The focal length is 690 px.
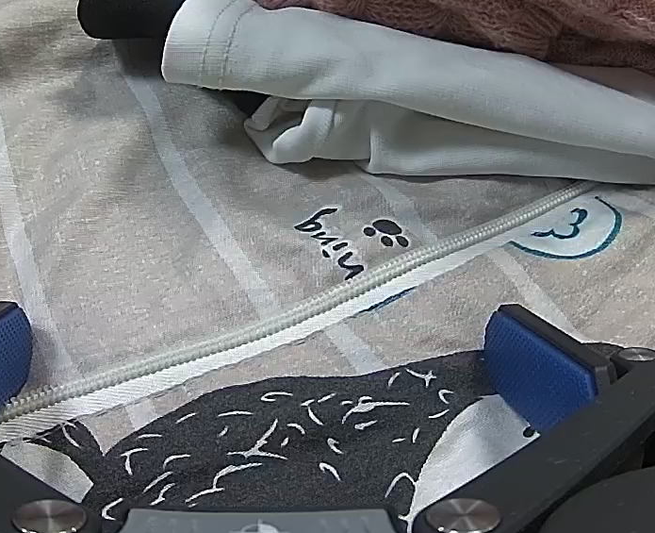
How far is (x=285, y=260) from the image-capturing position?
16.4cm

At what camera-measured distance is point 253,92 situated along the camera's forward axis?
19.0cm

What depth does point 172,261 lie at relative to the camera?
0.162 meters

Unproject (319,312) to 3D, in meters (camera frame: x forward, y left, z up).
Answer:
(0.156, 0.002, -0.010)

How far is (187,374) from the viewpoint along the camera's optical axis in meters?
0.142

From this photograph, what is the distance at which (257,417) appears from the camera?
0.445ft

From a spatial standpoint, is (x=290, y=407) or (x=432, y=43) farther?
(x=432, y=43)

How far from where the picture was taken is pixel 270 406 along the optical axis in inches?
5.44

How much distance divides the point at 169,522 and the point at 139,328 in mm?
92

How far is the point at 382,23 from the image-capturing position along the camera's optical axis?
0.190 metres

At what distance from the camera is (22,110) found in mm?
189

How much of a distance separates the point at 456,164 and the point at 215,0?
78mm

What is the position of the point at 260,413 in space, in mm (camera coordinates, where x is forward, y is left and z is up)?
(137, 13, -29)

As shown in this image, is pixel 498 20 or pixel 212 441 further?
pixel 498 20

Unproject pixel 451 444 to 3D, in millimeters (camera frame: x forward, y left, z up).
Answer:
(134, -25, -35)

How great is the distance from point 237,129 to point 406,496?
117 millimetres

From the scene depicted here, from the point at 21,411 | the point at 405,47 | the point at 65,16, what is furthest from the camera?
the point at 65,16

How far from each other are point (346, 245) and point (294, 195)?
0.022 meters

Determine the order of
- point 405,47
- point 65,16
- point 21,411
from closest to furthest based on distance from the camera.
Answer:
point 21,411 < point 405,47 < point 65,16

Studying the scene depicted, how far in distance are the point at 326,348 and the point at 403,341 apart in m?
0.017

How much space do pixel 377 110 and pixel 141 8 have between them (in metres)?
0.075

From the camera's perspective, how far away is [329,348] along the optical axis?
0.491ft

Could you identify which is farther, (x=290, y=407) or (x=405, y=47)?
(x=405, y=47)
